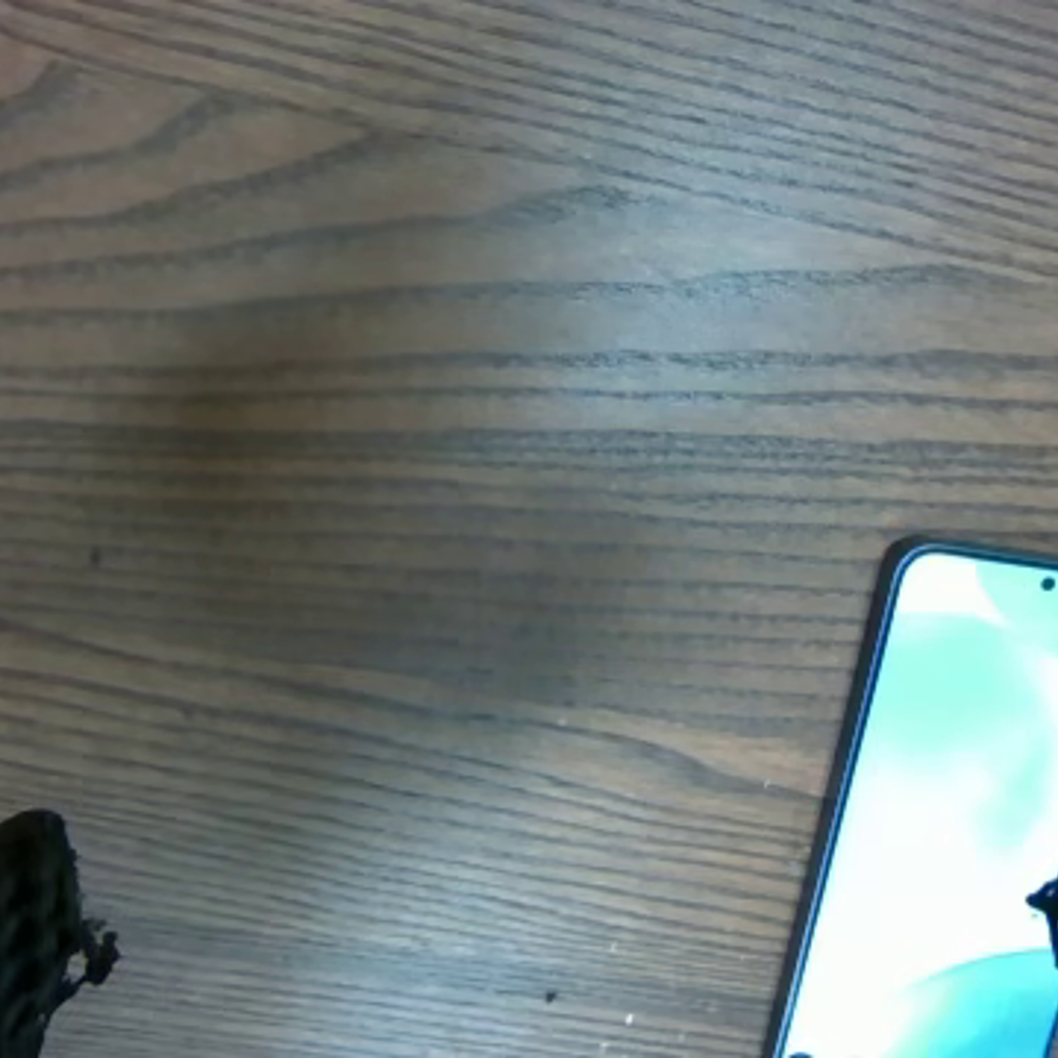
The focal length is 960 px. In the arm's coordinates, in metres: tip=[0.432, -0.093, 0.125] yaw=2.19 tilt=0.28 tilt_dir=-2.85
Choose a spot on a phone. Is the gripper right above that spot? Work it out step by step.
Phone: pixel (980, 794)
Where the gripper would land: (499, 568)
Offset right in the picture ≈ 0.119 m
Offset up in the picture ≈ -0.058 m
Picture right, in the arm's axes = (cos(yaw), sin(yaw)) = (cos(2.19), sin(2.19)) = (-0.580, 0.814)
Picture up, in the arm's axes = (-sin(yaw), cos(yaw)) = (-0.814, -0.580)
Move = offset right × picture right + offset up × picture up = 0.119 × (-0.580, 0.814) + (-0.058) × (-0.814, -0.580) = (-0.022, 0.131) m
Target = tip + move = (0.432, -0.093) + (-0.022, 0.131) = (0.410, 0.038) m
Distance to move = √((-0.022)² + 0.131²) = 0.133 m
Lined up (within 0.02 m)? 0.133 ≥ 0.02, so no
